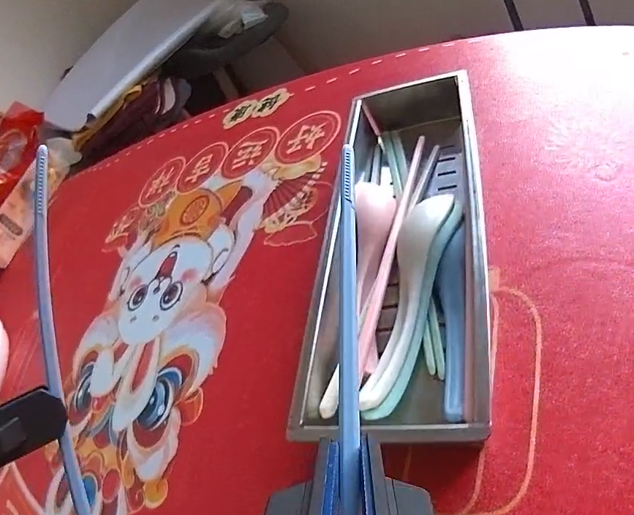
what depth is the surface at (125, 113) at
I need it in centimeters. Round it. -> 87 cm
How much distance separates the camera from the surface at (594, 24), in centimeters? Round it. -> 70 cm
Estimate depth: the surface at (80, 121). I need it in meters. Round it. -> 0.89 m
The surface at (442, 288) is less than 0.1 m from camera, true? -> no
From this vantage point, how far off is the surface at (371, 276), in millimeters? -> 272 mm
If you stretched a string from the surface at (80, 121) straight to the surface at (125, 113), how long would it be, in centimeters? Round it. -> 13 cm
